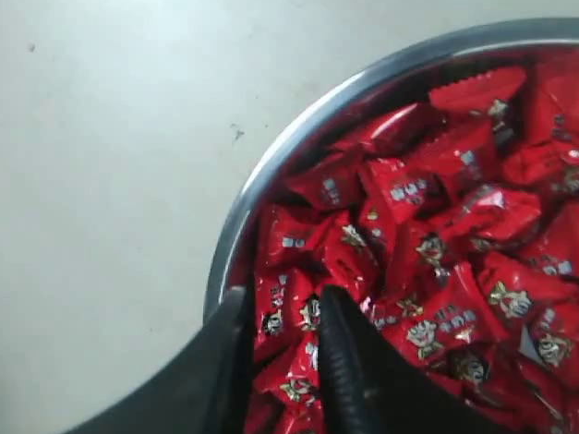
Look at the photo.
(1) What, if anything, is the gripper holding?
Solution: The gripper does not appear to be holding anything.
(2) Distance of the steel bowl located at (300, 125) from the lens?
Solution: 16.7 cm
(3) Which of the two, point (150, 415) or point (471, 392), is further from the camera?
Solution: point (471, 392)
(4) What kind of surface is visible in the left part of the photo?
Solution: A plain, pale surface with small dark specks.
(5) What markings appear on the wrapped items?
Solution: Small pale and dark printed designs.
